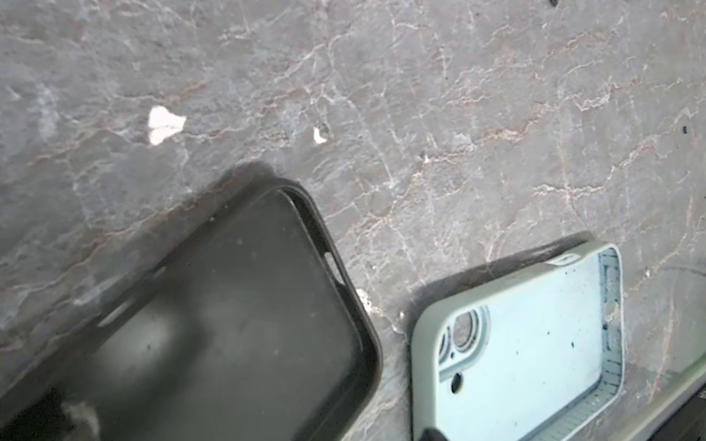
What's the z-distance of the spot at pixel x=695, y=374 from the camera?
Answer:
The camera is 0.381 m from the spot at pixel x=695, y=374.
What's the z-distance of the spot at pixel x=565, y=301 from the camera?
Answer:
The camera is 0.248 m from the spot at pixel x=565, y=301.
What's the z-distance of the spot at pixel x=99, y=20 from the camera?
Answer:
The camera is 0.095 m from the spot at pixel x=99, y=20.
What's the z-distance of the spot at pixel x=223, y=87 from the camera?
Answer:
The camera is 0.119 m from the spot at pixel x=223, y=87.
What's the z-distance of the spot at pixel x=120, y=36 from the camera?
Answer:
The camera is 0.099 m from the spot at pixel x=120, y=36.
